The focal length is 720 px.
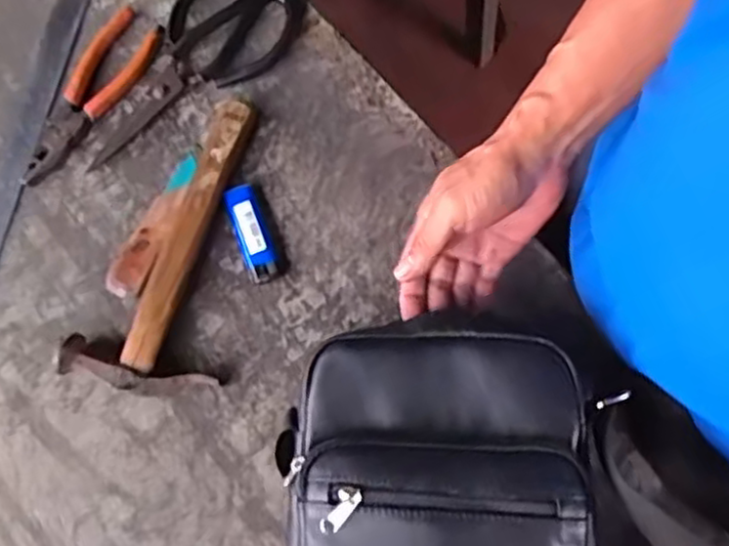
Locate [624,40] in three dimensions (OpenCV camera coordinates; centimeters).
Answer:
(15.3, -13.7, 42.2)

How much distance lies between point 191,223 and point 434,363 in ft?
0.72

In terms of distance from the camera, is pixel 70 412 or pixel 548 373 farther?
pixel 70 412

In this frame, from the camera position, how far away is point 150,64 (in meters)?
0.61

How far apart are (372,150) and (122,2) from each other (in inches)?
10.28

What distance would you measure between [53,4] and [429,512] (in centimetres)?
52.6

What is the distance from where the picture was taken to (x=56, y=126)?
58.8cm

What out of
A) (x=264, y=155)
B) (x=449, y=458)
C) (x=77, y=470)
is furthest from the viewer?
(x=264, y=155)

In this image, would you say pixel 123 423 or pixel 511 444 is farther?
pixel 123 423

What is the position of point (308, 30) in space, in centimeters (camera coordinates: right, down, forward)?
(-4.8, -20.8, 61.6)

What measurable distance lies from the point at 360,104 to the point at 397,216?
0.341 ft

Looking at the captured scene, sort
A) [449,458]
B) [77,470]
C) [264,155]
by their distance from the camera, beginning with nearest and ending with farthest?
1. [449,458]
2. [77,470]
3. [264,155]

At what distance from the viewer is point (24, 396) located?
0.54m

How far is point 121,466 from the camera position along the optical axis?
0.53 metres

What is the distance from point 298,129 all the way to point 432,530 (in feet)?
1.08

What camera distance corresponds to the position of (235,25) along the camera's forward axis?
617 millimetres

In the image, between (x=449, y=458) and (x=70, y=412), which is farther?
(x=70, y=412)

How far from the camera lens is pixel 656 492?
0.51m

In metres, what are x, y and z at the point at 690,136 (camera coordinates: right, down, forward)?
(0.158, -0.066, 0.349)

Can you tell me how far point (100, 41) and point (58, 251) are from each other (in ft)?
0.60

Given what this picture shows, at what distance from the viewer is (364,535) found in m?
0.44

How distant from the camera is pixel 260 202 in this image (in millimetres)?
575

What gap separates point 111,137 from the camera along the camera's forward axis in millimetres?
591
